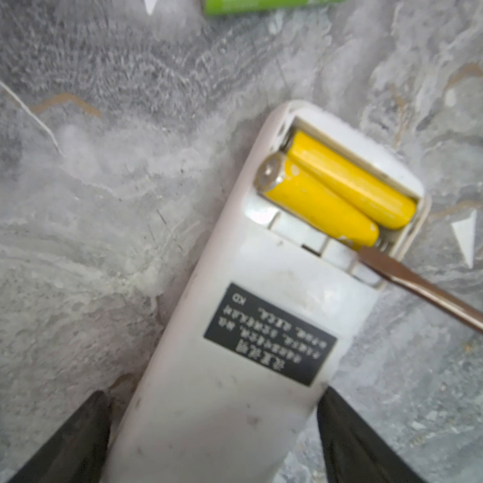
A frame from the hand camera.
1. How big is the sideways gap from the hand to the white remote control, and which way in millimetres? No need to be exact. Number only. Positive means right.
12
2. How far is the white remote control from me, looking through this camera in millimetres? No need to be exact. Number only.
76
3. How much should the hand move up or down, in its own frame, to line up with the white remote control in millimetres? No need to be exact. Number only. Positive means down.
-33
